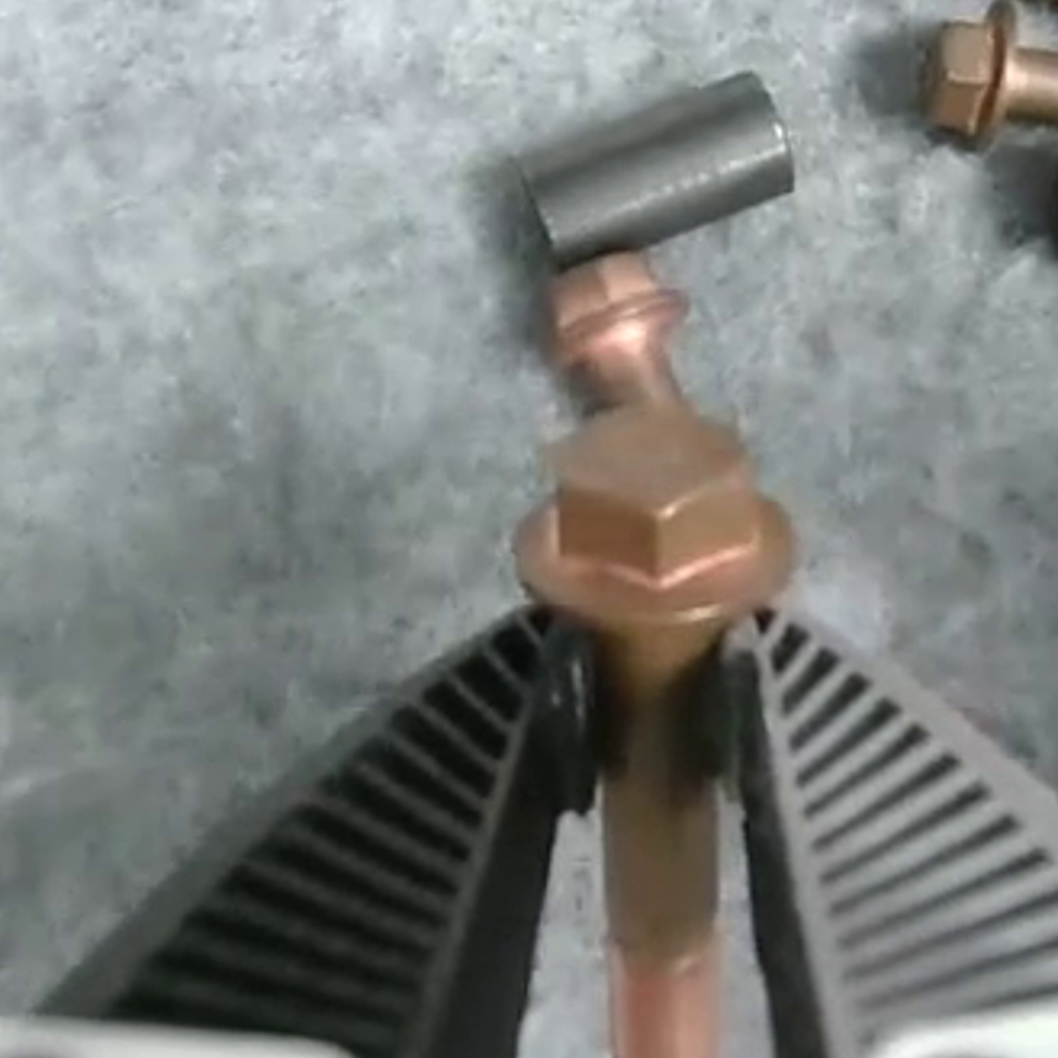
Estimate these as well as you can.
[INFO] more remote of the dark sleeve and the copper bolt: The dark sleeve
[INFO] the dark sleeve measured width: 0.018 meters
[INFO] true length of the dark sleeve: 0.035 meters
